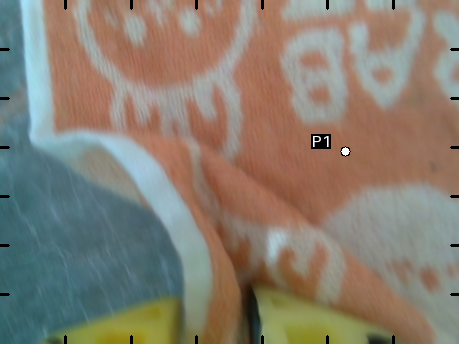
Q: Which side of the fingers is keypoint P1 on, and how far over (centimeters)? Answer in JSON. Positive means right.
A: {"right_cm": 3.5}
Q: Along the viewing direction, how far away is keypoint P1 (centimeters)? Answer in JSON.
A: {"result_cm": 8.7}
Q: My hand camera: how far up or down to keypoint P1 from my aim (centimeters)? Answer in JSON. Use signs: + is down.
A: {"down_cm": -4.2}
